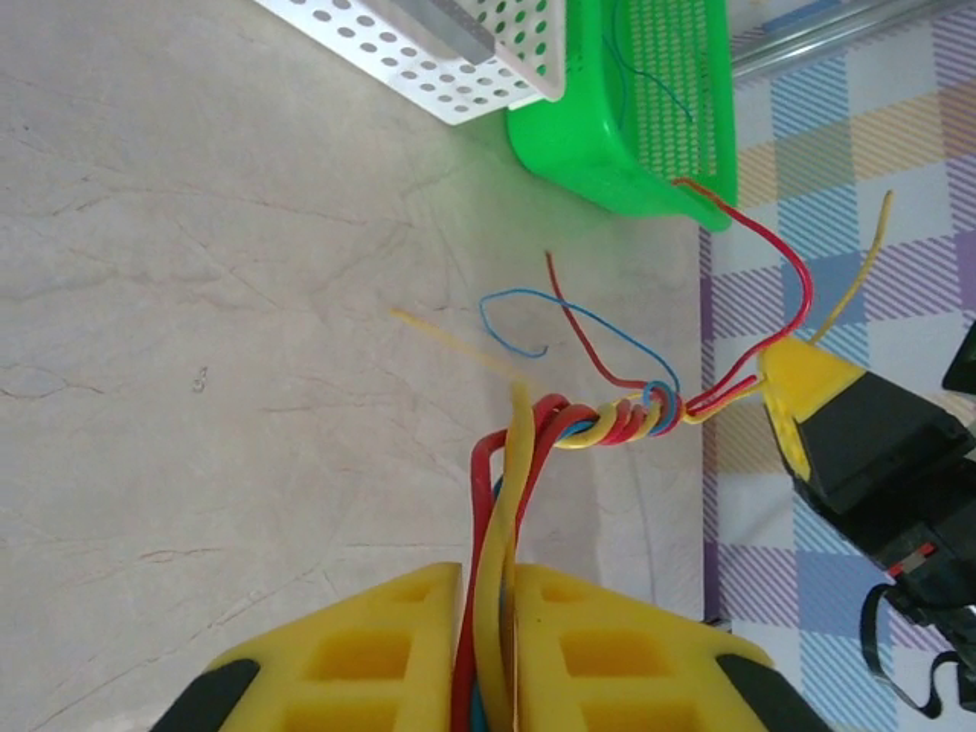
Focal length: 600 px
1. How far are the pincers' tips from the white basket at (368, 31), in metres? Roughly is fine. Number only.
0.30
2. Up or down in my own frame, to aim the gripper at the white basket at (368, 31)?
up
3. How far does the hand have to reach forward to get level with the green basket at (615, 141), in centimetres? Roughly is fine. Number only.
32
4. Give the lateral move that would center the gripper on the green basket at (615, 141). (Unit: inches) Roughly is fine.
right: 3
